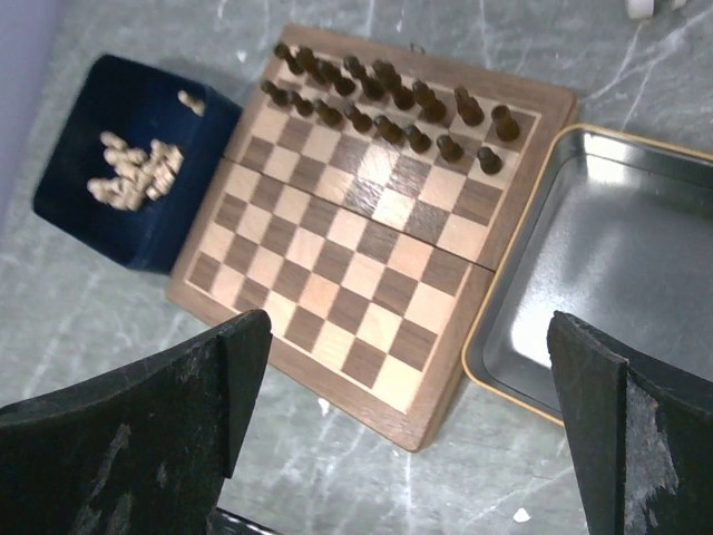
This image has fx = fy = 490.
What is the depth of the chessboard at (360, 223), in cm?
39.9
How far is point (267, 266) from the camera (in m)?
0.418
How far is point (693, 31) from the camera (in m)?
0.352
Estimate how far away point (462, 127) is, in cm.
37.6
